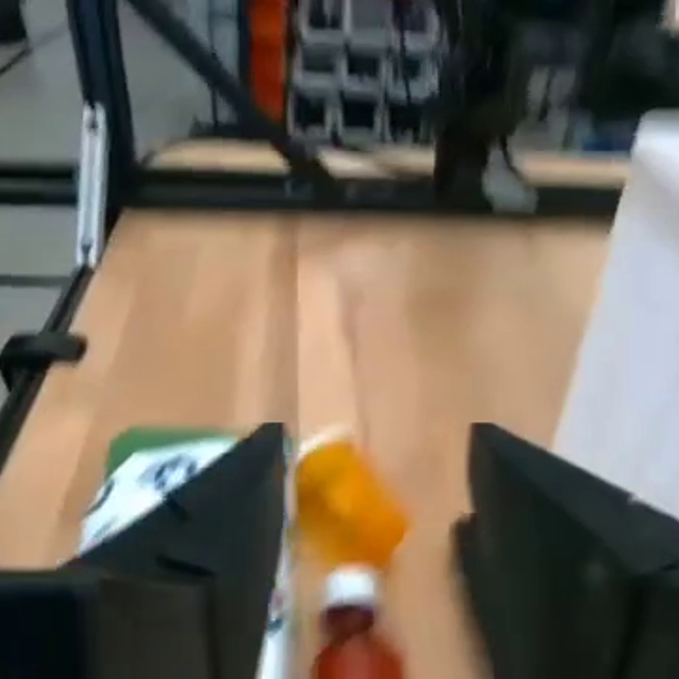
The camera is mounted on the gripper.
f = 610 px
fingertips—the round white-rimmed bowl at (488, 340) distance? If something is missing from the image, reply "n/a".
n/a

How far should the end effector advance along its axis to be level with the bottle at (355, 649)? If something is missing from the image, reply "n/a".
11.2 centimetres.

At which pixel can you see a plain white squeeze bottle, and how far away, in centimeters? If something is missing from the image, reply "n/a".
n/a

